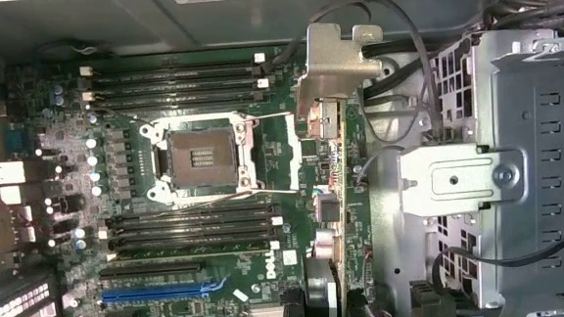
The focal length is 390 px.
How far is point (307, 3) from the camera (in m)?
0.243
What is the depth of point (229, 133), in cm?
33.3
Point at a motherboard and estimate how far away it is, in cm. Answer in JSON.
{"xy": [166, 180], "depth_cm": 33.8}
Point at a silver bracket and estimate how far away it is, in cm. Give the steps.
Location: (446, 180)
Endpoints: (401, 183), (523, 174)
Apparent size = sqrt((523 - 401)^2 + (183 - 174)^2) = 122 px
Physical size: about 8.6 cm
Distance from the camera = focal length * physical size / apparent size = 390 * 8.6 / 122 = 27.5 cm
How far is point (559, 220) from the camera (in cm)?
27.0
